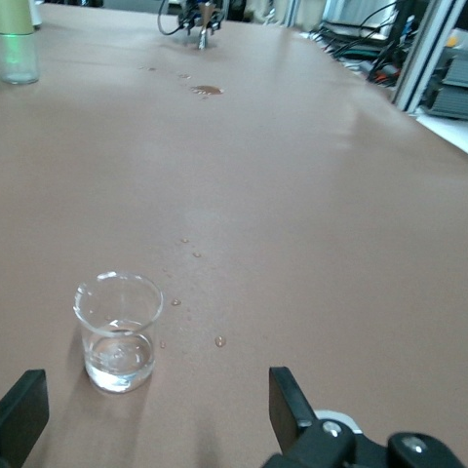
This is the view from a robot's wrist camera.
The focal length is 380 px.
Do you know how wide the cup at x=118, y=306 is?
around 4 centimetres
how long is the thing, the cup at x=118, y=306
around 7 centimetres
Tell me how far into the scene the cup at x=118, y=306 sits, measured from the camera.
around 23 centimetres
